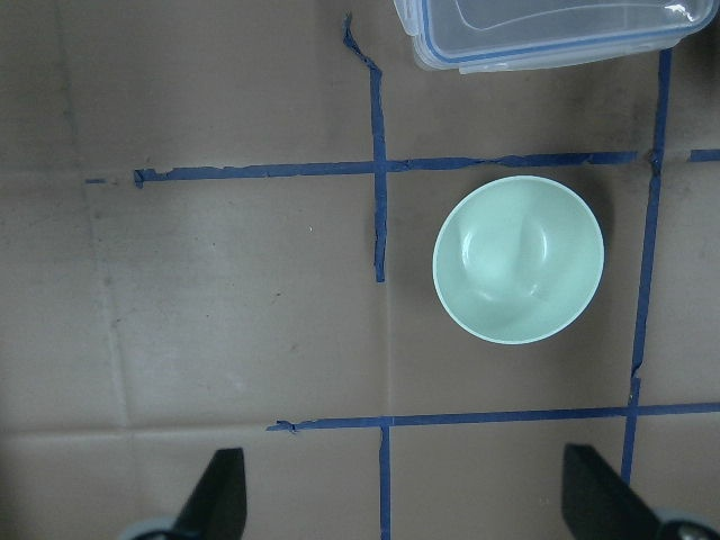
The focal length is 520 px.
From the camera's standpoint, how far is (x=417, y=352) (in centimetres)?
48.1

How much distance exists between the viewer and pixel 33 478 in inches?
19.83

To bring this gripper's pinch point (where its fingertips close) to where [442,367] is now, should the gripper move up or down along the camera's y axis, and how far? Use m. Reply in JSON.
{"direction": "down", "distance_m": 0.034}

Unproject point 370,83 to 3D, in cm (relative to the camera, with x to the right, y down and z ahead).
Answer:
(0.3, -15.0, 42.7)

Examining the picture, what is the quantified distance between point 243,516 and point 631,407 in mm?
461

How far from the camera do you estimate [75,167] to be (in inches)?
17.14

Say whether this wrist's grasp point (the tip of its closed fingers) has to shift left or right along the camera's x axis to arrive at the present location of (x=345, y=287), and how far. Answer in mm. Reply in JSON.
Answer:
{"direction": "left", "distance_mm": 30}

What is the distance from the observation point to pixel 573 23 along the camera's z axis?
1.182ft

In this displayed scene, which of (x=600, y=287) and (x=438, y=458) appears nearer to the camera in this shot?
(x=600, y=287)

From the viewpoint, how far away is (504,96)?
0.431m

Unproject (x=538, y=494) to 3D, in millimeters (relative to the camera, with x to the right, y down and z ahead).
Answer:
(171, 227, 517)

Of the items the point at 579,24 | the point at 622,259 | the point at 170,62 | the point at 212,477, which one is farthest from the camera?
the point at 622,259

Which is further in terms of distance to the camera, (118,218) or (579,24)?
(118,218)

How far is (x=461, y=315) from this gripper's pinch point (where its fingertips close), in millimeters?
276

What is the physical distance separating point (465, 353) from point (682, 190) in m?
0.237

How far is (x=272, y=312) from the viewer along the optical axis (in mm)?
469

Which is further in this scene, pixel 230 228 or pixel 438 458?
pixel 438 458

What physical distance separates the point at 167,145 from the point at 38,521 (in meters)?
0.399

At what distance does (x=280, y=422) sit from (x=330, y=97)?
0.300 meters

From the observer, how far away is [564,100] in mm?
433

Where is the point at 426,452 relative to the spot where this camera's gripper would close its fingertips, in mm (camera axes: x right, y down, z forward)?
(47, 121, 345)

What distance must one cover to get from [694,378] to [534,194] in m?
0.250

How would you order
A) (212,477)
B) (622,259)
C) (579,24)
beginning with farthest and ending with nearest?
(622,259) > (579,24) > (212,477)

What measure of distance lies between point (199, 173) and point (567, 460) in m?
0.380

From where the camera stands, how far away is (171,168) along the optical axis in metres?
0.438

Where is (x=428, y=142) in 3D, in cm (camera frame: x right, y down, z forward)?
(5.2, -10.5, 43.9)

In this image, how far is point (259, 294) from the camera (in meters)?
0.465
